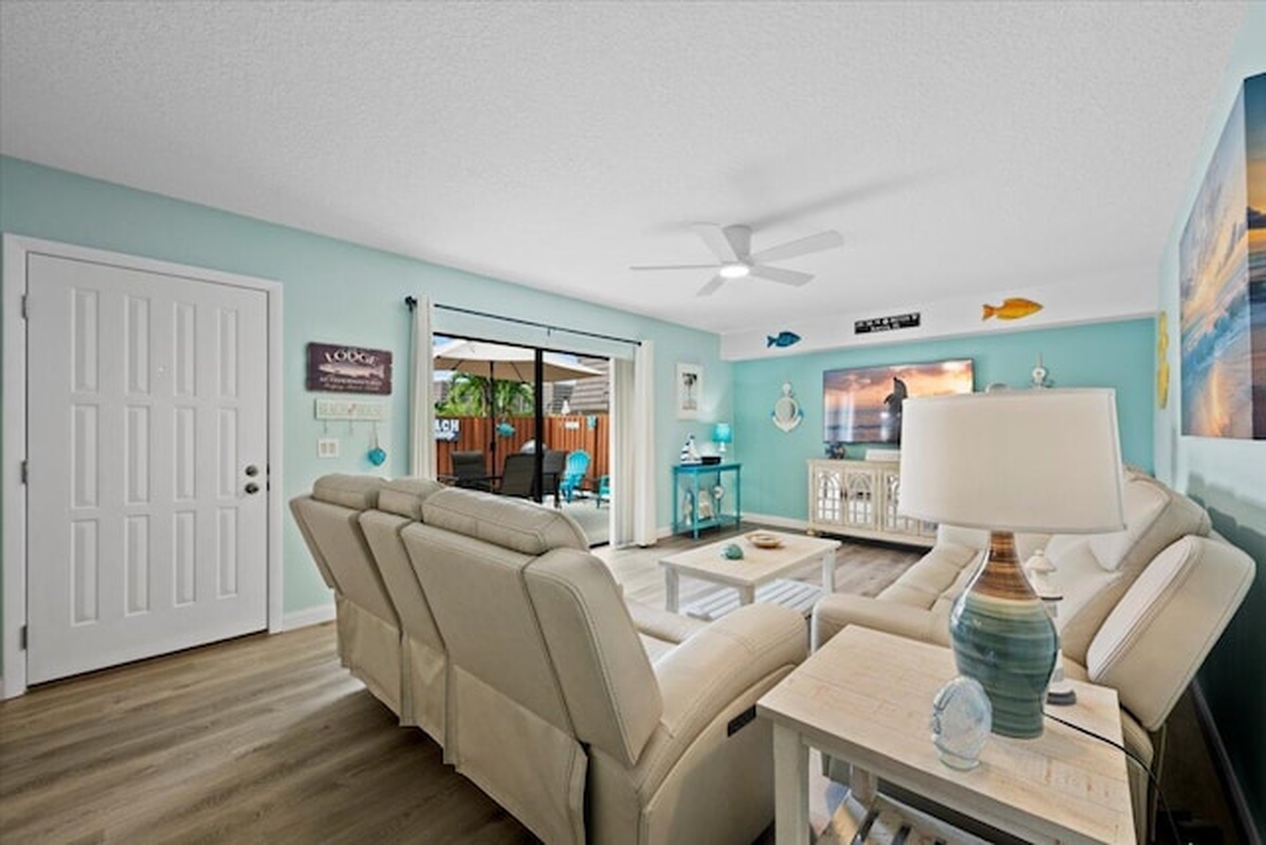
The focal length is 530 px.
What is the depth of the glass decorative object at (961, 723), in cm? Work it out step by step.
Endpoints: (963, 676), (956, 769)
Real span: about 16.9 cm
Apparent span = sqrt((963 - 956)^2 + (769 - 676)^2) = 93 px
Depth = focal length * real span / apparent span = 530 * 16.9 / 93 = 96.3 cm
